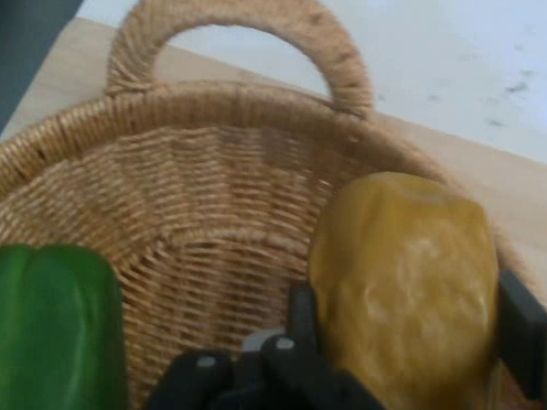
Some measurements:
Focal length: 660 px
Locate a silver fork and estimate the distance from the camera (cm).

I can't find the silver fork in this picture.

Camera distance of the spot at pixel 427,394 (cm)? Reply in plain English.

The depth is 15.3 cm.

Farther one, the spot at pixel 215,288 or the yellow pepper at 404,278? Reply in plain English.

That's the spot at pixel 215,288.

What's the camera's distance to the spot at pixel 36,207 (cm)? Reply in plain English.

Maybe 30.0 cm.

